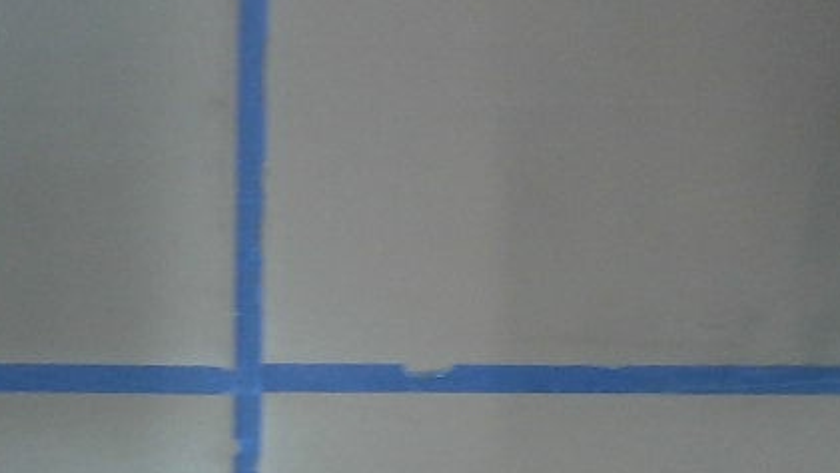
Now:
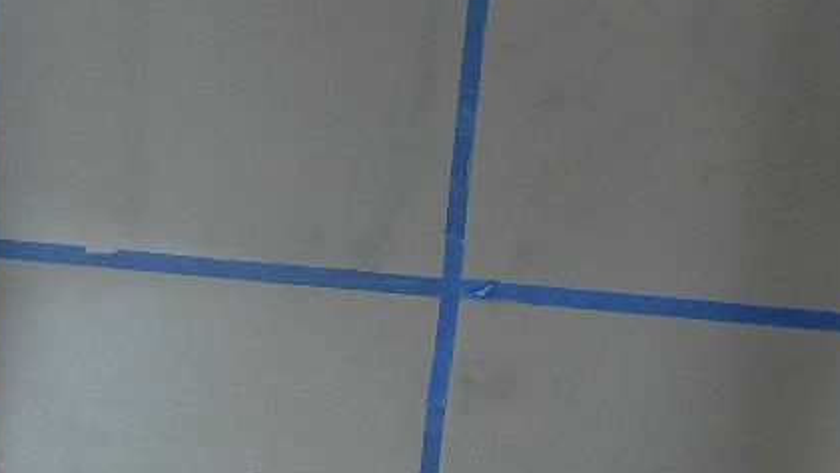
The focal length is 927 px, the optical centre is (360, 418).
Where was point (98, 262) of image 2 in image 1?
[426, 386]
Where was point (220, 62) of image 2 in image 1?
[606, 74]
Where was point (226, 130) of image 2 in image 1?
[616, 174]
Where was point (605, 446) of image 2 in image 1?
out of view
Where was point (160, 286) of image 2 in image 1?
[519, 413]
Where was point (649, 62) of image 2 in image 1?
out of view
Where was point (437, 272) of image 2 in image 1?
out of view
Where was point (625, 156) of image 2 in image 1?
out of view
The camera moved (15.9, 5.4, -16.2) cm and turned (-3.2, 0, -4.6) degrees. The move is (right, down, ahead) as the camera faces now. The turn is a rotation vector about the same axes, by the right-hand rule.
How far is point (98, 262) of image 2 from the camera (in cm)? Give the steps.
Match in image 1: (426, 386)
Lens distortion: small
With the camera's turn undone = (426, 386) rotated by (3.2, 0, 4.6) degrees = (431, 339)
Shift in x = 431 − 98 = 333 px
Pixels from centre = 431 − 360 = 71 px
Depth = (focal length × move right − pixels from centre × move ahead) / shift = (927 × 15.9 − 71 × (-16.2)) / 333 = (14739.3 − (-1150.2)) / 333 = 15889.5 / 333 = 47.7 cm
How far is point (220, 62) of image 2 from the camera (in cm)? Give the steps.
Match in image 1: (606, 74)
Lens distortion: small
With the camera's turn undone = (606, 74) rotated by (3.2, 0, 4.6) degrees = (641, 35)
Shift in x = 641 − 220 = 421 px
Pixels from centre = 641 − 360 = 281 px
Depth = (focal length × move right − pixels from centre × move ahead) / shift = (927 × 15.9 − 281 × (-16.2)) / 421 = (14739.3 − (-4552.2)) / 421 = 19291.5 / 421 = 45.8 cm
